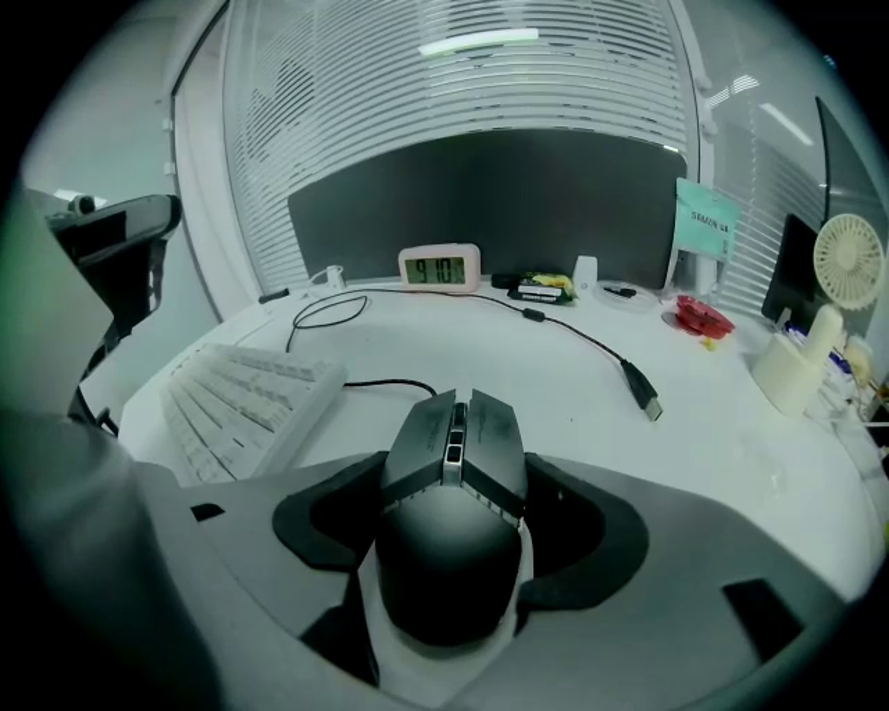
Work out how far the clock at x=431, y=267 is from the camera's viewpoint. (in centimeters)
About 33.1 cm.
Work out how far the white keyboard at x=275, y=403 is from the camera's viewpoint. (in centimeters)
About 11.7 cm.
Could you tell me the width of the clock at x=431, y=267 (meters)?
Close to 0.075 m.
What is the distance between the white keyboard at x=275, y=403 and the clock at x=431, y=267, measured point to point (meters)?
I'd say 0.292 m.
